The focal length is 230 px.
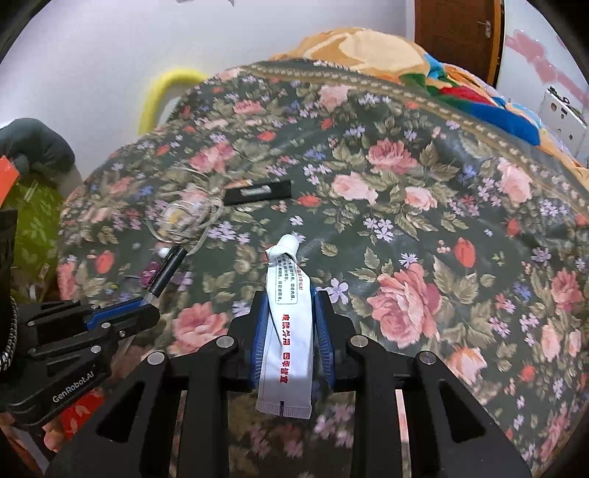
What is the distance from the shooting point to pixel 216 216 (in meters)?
0.22

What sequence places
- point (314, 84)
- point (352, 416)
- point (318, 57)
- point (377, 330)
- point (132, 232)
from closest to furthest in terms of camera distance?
point (352, 416) → point (377, 330) → point (132, 232) → point (314, 84) → point (318, 57)

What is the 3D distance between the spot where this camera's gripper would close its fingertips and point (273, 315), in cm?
2.0

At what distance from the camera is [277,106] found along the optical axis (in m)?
0.34

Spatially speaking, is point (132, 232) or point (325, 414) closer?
point (325, 414)

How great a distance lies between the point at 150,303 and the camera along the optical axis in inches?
6.03

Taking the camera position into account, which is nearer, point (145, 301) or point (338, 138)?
point (145, 301)

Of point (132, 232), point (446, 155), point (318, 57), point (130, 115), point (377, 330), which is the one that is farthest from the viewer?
point (130, 115)

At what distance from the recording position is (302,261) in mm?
180

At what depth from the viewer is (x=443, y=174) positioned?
0.20 meters

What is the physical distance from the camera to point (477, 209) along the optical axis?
17.3 cm

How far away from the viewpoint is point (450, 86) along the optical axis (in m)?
0.33

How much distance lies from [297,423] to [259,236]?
0.509 ft

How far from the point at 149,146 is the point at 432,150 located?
16.17 inches

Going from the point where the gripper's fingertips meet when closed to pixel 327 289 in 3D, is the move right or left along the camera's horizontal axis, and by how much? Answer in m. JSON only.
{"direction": "right", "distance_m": 0.028}

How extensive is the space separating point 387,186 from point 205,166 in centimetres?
20.6

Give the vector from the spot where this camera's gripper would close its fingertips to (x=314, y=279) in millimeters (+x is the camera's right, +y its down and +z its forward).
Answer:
(19, -9, 38)

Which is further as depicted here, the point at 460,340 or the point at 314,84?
the point at 314,84

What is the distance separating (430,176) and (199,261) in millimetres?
254

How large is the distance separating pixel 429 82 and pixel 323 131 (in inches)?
12.36

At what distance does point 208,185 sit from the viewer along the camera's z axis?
0.25 m

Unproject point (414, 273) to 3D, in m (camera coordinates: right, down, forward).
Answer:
(0.098, 0.023, 0.155)

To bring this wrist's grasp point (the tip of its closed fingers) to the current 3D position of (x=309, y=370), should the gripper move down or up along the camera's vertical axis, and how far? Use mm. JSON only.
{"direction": "down", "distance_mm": 24}

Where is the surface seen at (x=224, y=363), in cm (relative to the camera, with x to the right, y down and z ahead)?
(-2.2, 4.2, 6.9)

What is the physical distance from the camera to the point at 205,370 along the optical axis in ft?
0.20

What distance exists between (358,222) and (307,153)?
11.8 cm

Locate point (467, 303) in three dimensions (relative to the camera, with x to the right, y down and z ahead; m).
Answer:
(0.141, 0.047, 0.132)
